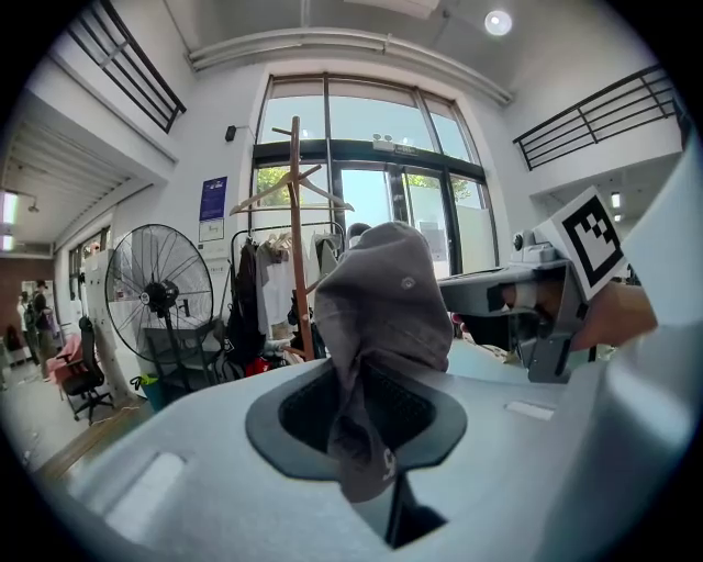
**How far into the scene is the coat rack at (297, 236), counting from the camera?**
Around 0.50 m

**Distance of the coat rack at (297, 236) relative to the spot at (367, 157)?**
Around 1.97 m

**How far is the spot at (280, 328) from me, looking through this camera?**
Around 2.30 m

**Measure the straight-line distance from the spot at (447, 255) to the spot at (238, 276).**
Around 2.40 m

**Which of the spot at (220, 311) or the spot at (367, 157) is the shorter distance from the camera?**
The spot at (220, 311)

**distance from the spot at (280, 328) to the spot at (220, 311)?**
Around 1.12 m

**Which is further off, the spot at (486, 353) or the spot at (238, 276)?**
The spot at (486, 353)

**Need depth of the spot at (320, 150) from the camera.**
Around 1.68 m

